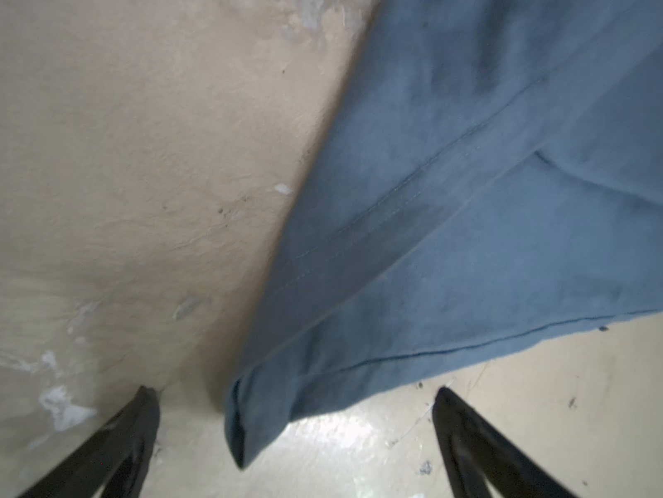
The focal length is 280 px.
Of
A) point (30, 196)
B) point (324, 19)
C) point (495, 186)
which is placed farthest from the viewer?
point (495, 186)

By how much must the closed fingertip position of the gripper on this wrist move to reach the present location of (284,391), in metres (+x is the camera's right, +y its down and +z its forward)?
(-0.005, 0.001, 0.009)

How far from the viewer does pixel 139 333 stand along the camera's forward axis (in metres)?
0.088

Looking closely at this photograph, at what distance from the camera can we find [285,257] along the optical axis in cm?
10.2

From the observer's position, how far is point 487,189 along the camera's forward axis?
132 mm

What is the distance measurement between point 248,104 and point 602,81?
133 mm

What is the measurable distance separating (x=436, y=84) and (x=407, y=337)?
9.5 centimetres

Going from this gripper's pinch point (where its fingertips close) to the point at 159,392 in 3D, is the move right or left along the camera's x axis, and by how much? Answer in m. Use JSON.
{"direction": "left", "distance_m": 0.047}

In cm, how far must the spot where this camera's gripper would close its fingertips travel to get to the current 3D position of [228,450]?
3.5

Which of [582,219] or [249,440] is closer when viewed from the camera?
[249,440]

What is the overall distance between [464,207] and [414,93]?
0.049 meters

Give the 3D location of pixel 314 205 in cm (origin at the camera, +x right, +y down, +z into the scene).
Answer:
(-0.7, -1.6, 10.5)

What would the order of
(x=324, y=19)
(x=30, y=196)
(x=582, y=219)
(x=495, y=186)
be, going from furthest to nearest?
(x=582, y=219), (x=495, y=186), (x=324, y=19), (x=30, y=196)

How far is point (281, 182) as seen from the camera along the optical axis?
0.338 feet

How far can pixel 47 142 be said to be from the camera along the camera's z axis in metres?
0.074

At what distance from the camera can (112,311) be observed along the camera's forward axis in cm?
8.4

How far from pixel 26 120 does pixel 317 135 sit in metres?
0.094

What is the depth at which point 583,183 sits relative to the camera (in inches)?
6.11

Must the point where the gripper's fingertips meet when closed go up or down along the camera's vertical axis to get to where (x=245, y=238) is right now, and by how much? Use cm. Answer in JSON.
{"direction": "up", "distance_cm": 5.2}

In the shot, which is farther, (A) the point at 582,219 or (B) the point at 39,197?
(A) the point at 582,219

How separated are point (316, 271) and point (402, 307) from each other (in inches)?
1.63

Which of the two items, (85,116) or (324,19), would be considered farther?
(324,19)

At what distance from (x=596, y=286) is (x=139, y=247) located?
8.55 inches

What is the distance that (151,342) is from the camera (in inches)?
3.52

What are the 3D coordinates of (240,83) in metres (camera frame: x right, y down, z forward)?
(-0.033, -0.056, 0.094)

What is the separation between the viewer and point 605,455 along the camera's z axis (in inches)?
7.24

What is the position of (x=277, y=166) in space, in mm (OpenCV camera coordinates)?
(-21, -29, 102)
